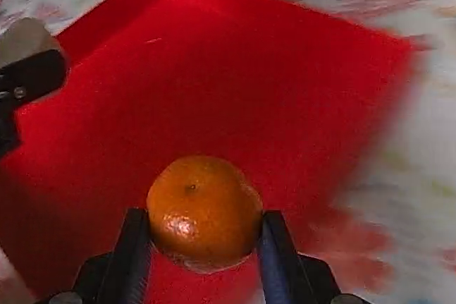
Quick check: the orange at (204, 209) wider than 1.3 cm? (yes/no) Yes
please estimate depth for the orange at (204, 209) 10.8 cm.
